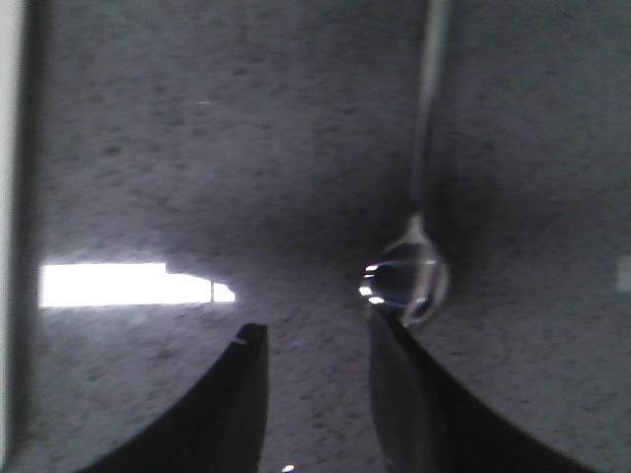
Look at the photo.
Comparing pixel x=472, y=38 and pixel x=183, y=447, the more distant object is pixel x=472, y=38.
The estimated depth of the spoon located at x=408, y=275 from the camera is 21.6 cm.
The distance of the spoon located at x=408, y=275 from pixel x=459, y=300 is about 2.7 cm.
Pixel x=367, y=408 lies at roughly 22.0 cm from the camera.
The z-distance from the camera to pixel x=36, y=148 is 19.5 cm.
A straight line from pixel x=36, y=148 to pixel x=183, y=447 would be 16.9 cm long.
